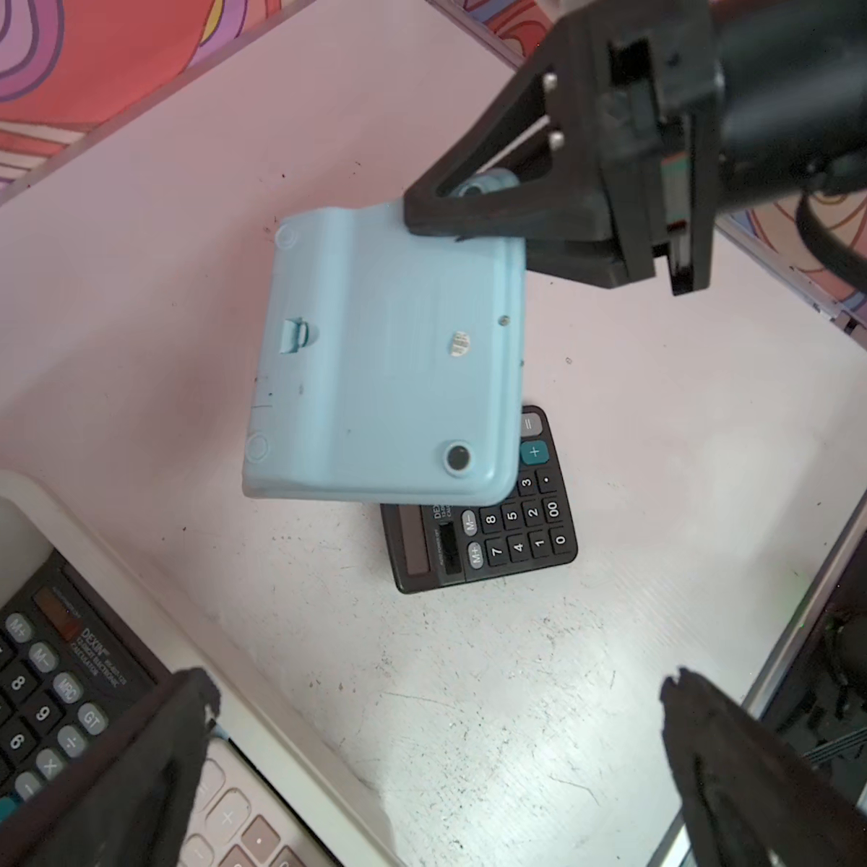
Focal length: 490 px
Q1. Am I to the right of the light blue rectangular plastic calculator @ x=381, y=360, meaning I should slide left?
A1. yes

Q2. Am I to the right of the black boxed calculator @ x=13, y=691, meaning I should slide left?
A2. yes

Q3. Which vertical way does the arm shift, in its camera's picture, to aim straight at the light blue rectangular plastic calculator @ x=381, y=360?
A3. up

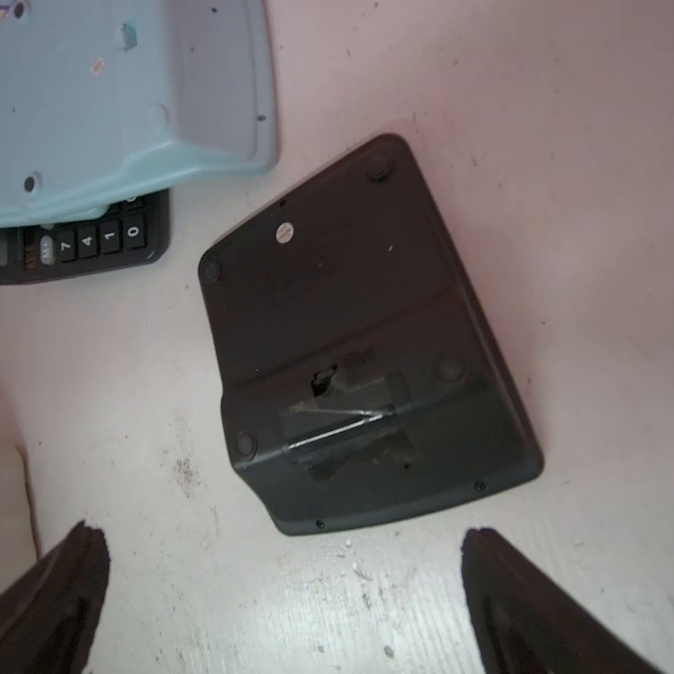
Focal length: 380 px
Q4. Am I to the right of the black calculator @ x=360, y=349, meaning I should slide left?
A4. no

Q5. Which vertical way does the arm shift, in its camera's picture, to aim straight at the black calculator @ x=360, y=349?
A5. up

